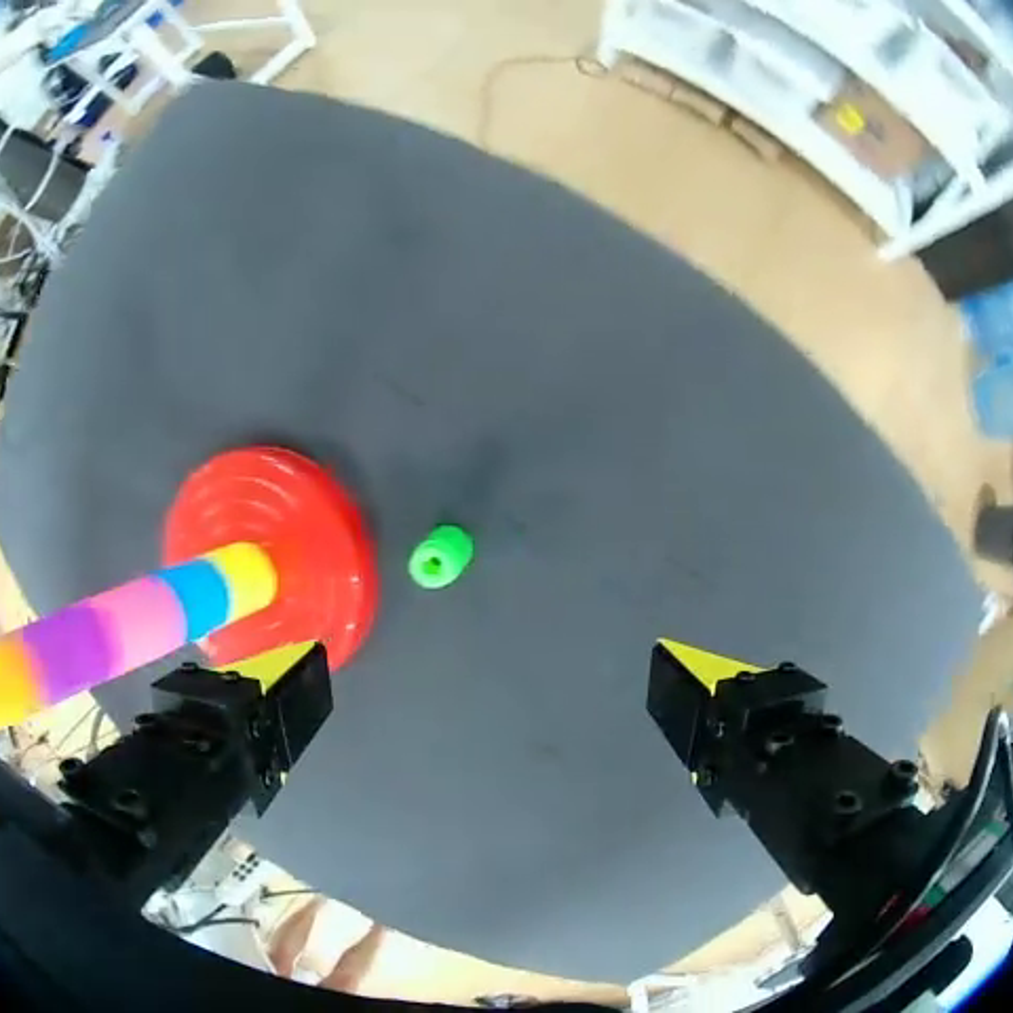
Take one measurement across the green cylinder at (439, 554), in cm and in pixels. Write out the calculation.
Physical span ≈ 2.7 cm
Edge pixels: (423, 538), (460, 575)
Span in the image = √((460 - 423)² + (575 - 538)²) = 52 px
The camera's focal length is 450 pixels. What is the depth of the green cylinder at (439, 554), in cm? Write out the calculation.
Distance from the camera = focal length · physical span / span in the image = 450 · 2.7 / 52 = 23.4 cm
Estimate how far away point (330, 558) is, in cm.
26.0
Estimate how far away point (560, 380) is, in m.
0.268
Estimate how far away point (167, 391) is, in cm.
28.2
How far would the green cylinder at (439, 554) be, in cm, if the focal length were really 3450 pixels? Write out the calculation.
Distance from the camera = focal length · physical span / span in the image = 3450 · 2.7 / 52 = 179.1 cm
